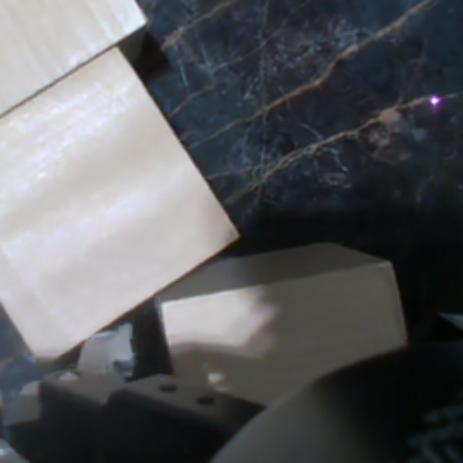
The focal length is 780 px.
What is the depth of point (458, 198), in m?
0.26
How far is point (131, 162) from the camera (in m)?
0.20
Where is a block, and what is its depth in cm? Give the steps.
Position in the image: (76, 202)
Edges: (16, 108), (141, 302)
Size in pixels = sqrt((141 - 16)^2 + (302 - 108)^2) = 231 px
Physical size: about 5.8 cm
Depth = focal length * physical size / size in pixels = 780 * 5.8 / 231 = 19.6 cm
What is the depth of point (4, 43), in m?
0.20
